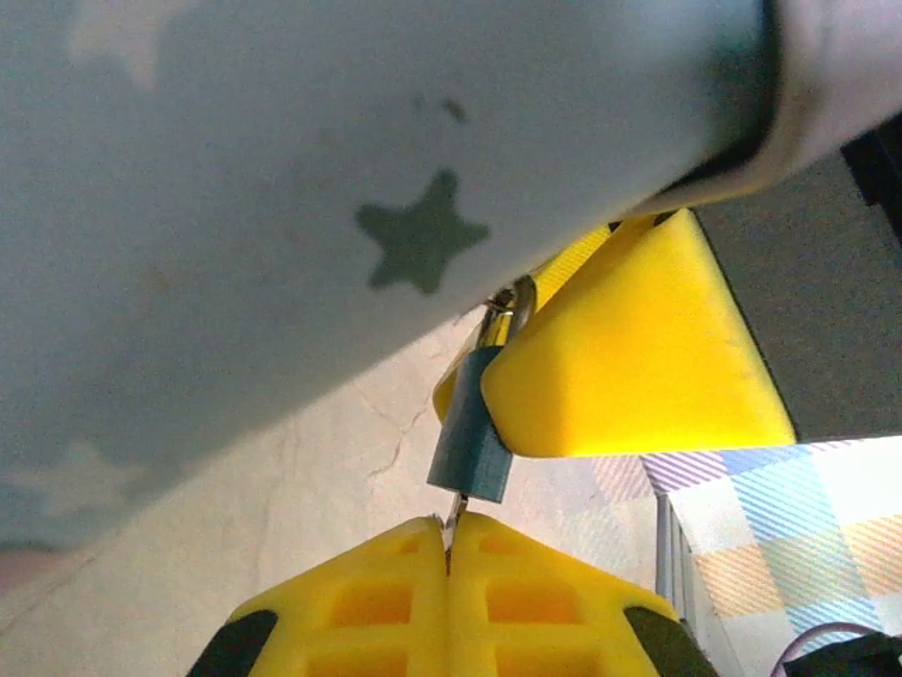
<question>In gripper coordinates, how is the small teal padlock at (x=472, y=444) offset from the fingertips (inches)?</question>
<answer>0.2 inches right; 0.7 inches up; 0.2 inches forward.</answer>
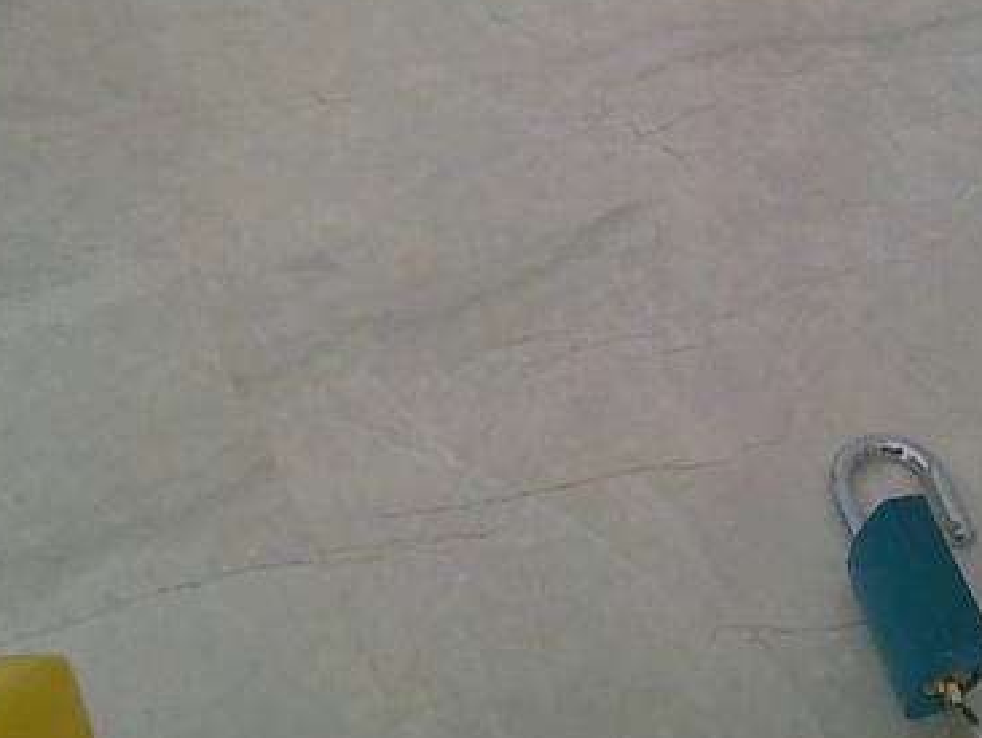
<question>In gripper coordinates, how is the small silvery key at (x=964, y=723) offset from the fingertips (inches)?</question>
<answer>2.0 inches right; 1.7 inches down; 1.5 inches forward.</answer>
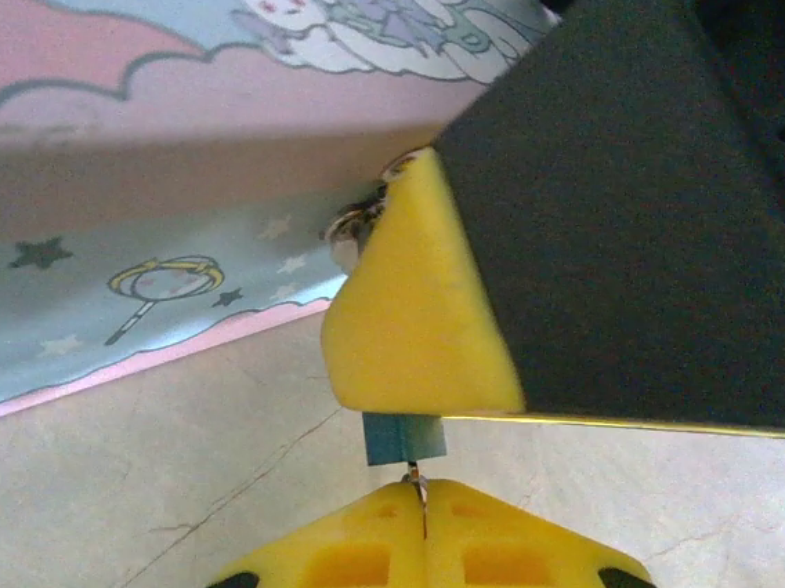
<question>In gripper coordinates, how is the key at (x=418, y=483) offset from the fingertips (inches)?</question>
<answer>0.1 inches left; 0.3 inches up; 0.0 inches back.</answer>
